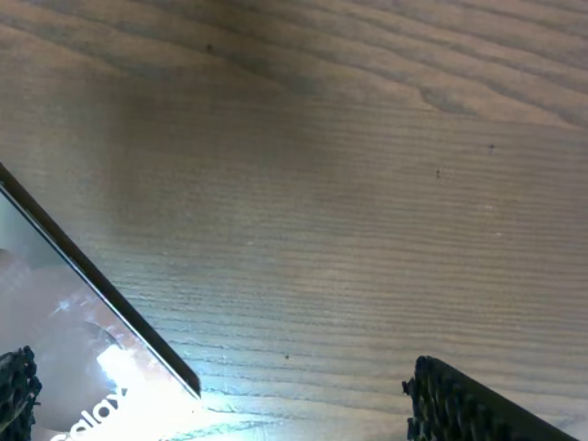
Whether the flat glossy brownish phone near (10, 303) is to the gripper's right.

no

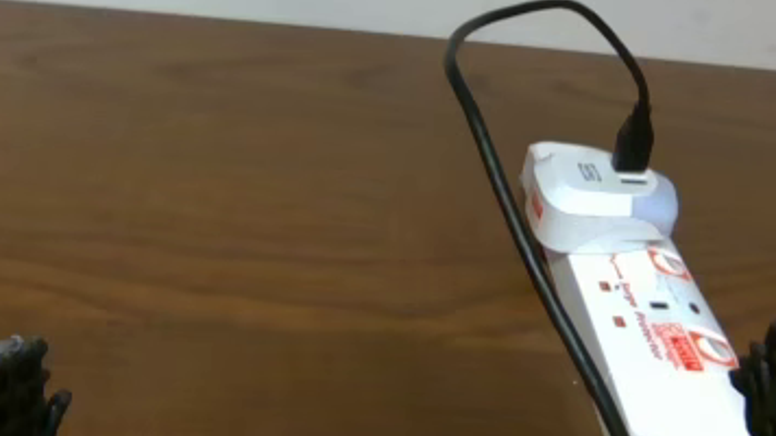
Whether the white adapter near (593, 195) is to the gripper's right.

yes

